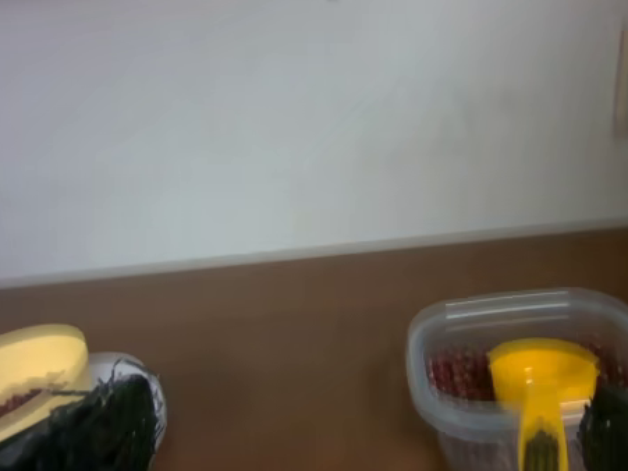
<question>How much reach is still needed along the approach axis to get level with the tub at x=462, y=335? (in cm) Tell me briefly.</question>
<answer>Around 21.3 cm forward.</answer>
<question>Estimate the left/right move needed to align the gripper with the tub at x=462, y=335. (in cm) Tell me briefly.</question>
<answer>6.6 cm to the right.</answer>
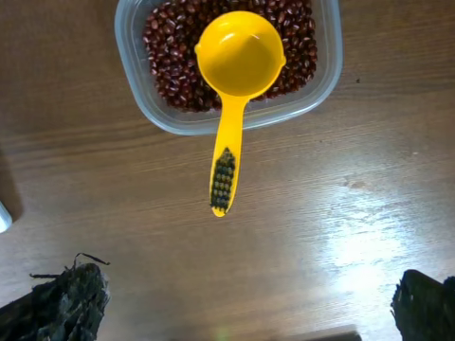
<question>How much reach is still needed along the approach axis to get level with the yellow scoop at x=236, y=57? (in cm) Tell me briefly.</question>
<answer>Around 17.9 cm forward.</answer>
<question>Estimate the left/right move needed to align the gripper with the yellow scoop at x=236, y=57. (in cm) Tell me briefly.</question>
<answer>1.4 cm to the left.</answer>
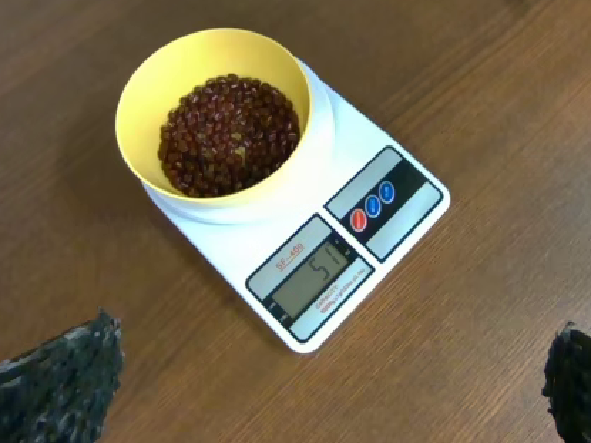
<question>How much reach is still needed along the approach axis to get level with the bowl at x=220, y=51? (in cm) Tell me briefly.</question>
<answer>Around 25.4 cm forward.</answer>
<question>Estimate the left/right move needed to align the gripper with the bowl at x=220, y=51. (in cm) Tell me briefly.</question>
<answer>8.3 cm to the left.</answer>
